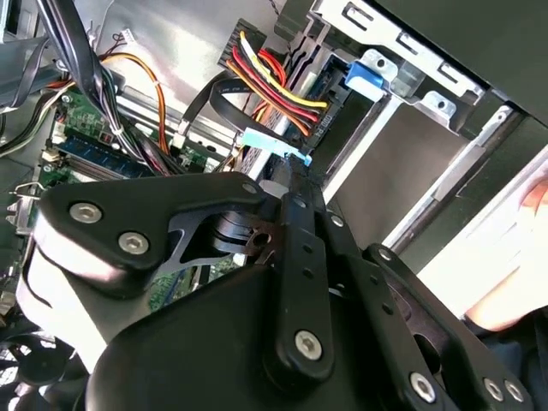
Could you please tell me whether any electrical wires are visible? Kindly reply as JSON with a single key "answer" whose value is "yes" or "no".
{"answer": "yes"}
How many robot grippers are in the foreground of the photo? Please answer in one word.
One
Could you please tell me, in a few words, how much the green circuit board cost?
The photo can't show that.
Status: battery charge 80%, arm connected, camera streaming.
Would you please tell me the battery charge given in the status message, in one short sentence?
The battery charge is 80%.
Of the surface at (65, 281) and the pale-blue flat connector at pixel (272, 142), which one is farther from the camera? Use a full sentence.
Of the pair the pale-blue flat connector at pixel (272, 142) and the surface at (65, 281), the one farther out is the pale-blue flat connector at pixel (272, 142).
